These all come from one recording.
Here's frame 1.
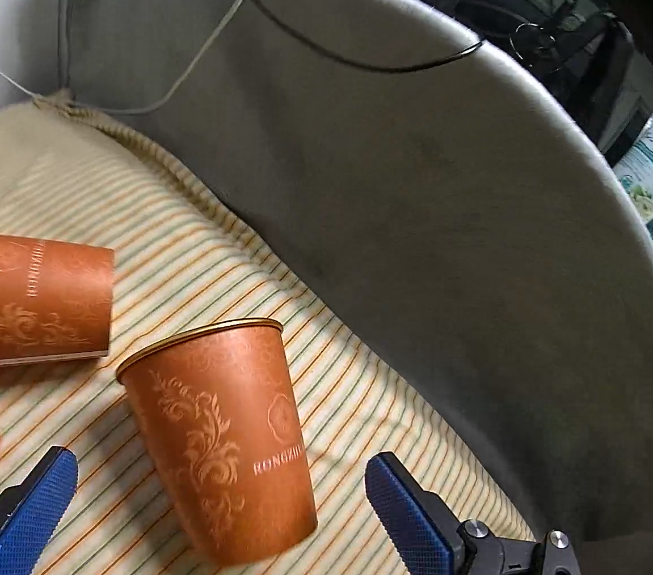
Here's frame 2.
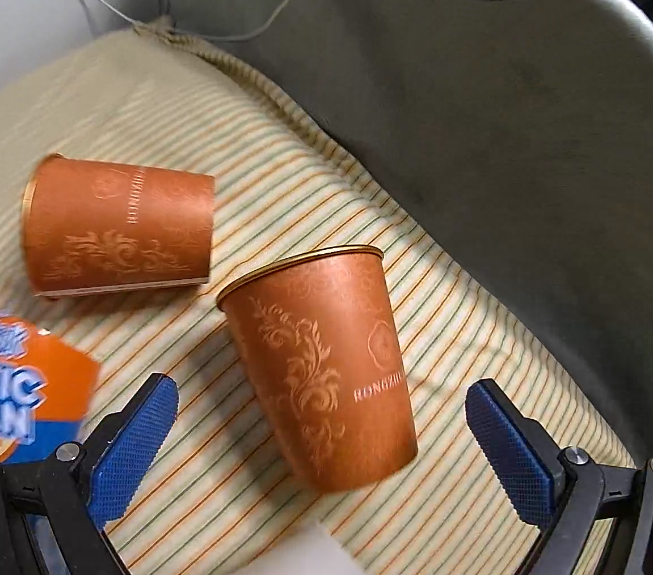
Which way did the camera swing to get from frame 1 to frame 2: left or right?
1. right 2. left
2.

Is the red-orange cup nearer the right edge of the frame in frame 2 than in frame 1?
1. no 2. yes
2.

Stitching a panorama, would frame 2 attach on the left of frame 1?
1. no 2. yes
2.

